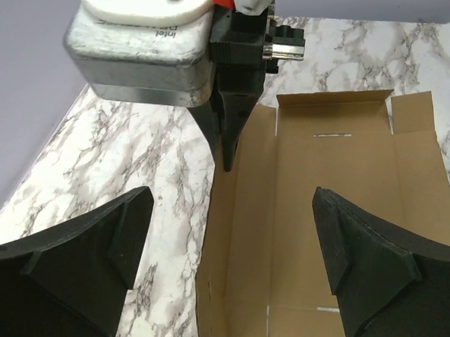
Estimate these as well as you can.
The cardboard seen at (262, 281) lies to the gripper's right.
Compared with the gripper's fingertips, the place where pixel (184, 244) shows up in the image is lower.
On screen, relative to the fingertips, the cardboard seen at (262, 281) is lower.
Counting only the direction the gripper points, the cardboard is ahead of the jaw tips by 2 inches.
